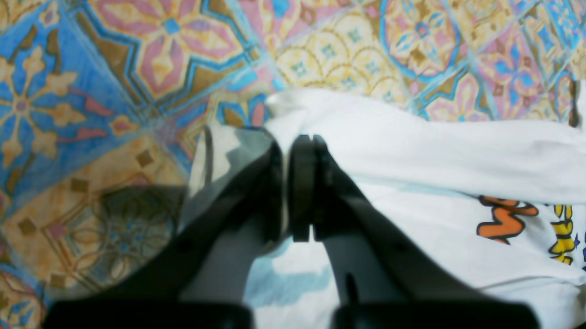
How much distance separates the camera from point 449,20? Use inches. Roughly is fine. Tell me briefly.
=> Point 449,20 appears at a camera distance of 9 in.
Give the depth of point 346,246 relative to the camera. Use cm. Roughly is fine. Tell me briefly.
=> Point 346,246 lies at roughly 8 cm from the camera.
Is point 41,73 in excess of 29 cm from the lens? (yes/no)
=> no
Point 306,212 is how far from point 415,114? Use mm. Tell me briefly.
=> Point 415,114 and point 306,212 sit about 159 mm from each other.
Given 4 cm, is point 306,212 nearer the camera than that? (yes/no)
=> no
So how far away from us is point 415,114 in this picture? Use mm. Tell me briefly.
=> Point 415,114 appears at a camera distance of 207 mm.
